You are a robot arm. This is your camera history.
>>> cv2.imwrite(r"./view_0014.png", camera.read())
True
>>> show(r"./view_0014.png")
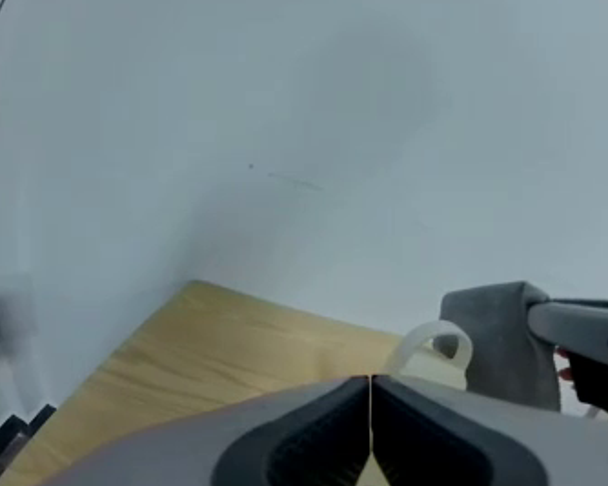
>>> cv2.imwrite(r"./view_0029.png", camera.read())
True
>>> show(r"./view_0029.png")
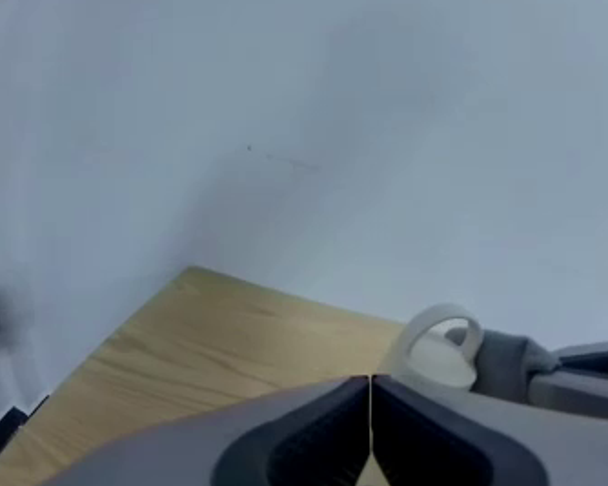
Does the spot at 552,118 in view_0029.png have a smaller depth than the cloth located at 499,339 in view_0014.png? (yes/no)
no
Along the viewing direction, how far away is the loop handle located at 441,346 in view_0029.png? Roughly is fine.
6 inches
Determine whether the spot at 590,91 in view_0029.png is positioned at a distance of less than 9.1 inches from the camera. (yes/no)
no
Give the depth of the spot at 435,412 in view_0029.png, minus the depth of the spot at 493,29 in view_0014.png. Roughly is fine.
-12 inches
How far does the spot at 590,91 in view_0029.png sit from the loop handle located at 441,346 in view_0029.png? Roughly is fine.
28 inches
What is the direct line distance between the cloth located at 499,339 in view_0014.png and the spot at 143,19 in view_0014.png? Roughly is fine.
29 inches
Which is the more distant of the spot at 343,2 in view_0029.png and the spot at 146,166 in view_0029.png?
the spot at 146,166 in view_0029.png
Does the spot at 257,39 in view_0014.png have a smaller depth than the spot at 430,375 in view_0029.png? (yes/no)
no
